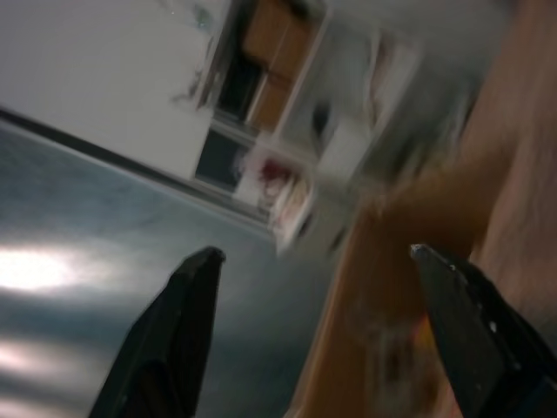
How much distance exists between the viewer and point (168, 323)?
0.234 feet

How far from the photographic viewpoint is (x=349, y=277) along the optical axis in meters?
0.405

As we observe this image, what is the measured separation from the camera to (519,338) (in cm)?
6.8

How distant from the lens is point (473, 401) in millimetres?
76

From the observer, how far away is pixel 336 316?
0.388m

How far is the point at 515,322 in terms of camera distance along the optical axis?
0.233ft

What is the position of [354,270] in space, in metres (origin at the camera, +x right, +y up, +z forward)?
(0.084, -0.071, 0.408)

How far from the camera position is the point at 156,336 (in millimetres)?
69

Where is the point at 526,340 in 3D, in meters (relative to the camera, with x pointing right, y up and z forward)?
(0.047, -0.025, 0.067)

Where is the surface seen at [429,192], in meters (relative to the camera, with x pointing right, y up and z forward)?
(0.139, 0.015, 0.332)

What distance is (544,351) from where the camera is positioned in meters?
0.067

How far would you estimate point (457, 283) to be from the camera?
82 mm
